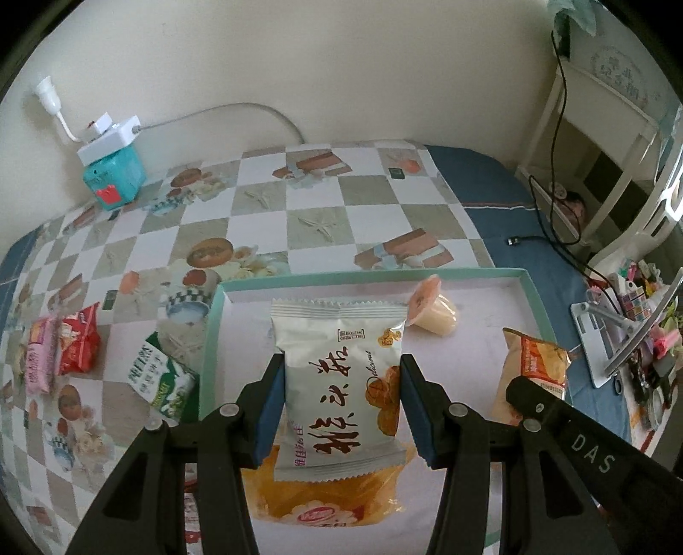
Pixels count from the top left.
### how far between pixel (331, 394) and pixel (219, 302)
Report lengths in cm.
Estimated: 12.6 centimeters.

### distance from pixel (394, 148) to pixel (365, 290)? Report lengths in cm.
That's roughly 26.4 centimeters.

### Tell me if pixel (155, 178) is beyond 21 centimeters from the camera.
yes

